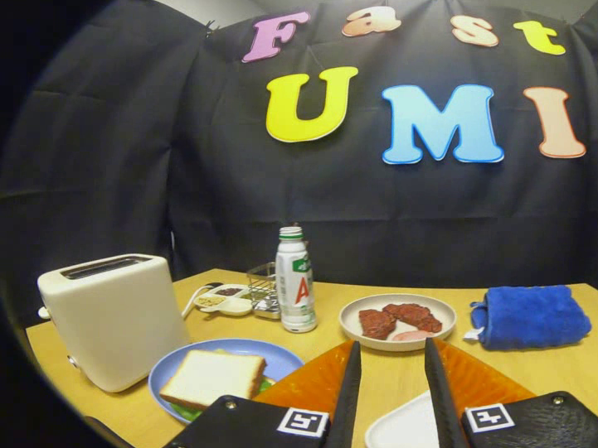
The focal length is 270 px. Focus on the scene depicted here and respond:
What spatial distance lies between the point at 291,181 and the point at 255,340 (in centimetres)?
57.5

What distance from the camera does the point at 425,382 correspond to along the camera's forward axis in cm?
26.4

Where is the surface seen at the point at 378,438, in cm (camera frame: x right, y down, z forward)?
(4.8, 22.9, 16.9)

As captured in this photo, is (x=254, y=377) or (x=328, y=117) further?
(x=328, y=117)

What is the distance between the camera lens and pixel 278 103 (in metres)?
0.868

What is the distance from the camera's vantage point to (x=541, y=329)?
0.244m

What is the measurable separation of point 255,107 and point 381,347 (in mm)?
925

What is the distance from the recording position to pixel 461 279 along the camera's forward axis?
64.3 centimetres

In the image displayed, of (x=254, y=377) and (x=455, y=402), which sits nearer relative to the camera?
(x=455, y=402)

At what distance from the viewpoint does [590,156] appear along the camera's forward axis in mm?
454

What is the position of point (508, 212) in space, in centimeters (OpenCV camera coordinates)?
(56.6, -4.4, 58.3)

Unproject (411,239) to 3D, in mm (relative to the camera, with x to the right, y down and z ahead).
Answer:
(308, 50, 699)

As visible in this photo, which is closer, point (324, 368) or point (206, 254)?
point (324, 368)

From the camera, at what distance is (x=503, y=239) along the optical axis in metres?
0.590

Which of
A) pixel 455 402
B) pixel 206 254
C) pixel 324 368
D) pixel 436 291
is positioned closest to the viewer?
pixel 455 402

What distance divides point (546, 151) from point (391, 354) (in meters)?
0.776

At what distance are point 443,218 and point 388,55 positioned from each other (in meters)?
0.670

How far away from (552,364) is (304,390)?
0.379 metres

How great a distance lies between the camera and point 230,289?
675mm

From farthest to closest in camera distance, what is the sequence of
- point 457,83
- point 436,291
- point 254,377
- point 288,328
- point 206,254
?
point 206,254
point 457,83
point 436,291
point 288,328
point 254,377

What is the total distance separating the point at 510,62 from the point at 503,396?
3.469 ft

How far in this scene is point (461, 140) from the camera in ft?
2.083

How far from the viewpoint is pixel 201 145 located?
96.1 cm
